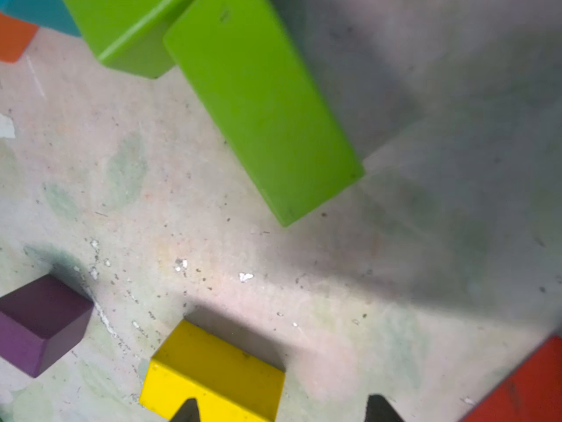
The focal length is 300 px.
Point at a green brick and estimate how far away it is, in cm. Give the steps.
Location: (233, 52)
Edges: (215, 123), (305, 65)
Size in the image = √((305 − 215)² + (123 − 65)²) = 107 px
True size ≈ 2.9 cm
Depth = focal length × true size ÷ size in the image = 300 × 2.9 ÷ 107 = 8.1 cm
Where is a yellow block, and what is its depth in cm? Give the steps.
Location: (201, 368)
Edges: (152, 357), (274, 421)
Size in the image = √((274 − 152)² + (421 − 357)²) = 138 px
True size ≈ 5.7 cm
Depth = focal length × true size ÷ size in the image = 300 × 5.7 ÷ 138 = 12.4 cm
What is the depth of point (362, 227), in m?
0.117
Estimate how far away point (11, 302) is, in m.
0.137
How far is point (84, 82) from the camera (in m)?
0.120
